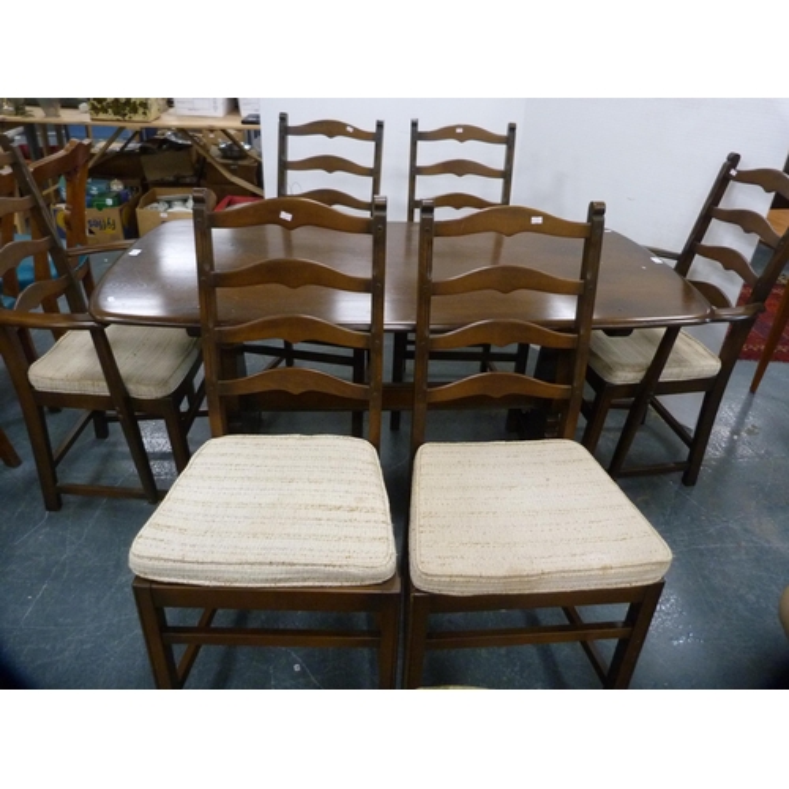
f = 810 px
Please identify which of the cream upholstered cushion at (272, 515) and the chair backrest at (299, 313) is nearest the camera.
cream upholstered cushion
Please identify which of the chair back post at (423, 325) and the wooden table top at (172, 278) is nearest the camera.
chair back post
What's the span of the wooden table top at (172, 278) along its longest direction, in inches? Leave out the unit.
57.9
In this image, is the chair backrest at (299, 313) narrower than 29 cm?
no
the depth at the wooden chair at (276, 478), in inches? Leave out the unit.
63.5
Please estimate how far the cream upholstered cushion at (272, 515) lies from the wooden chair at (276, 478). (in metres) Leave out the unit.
0.107
